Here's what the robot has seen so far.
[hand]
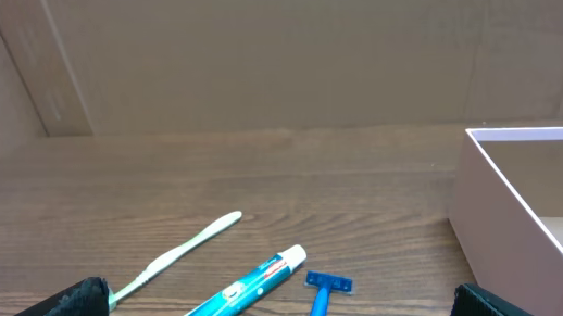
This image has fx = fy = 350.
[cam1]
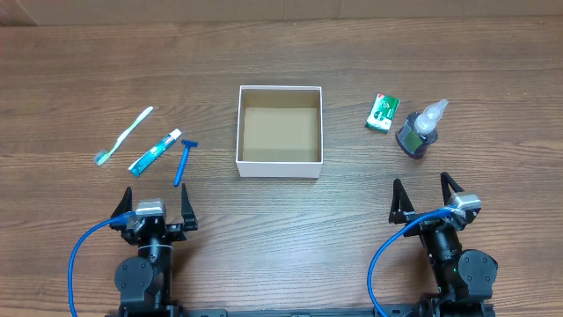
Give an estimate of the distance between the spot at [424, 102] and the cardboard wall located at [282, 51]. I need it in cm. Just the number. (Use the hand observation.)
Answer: 24.8
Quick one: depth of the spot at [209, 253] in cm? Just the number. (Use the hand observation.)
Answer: 35.6
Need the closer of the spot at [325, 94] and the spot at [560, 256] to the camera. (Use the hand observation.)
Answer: spot at [560, 256]
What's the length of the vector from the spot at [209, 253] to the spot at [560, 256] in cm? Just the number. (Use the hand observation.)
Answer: 28.5
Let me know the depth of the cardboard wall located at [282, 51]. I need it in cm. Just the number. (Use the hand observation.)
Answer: 56.3
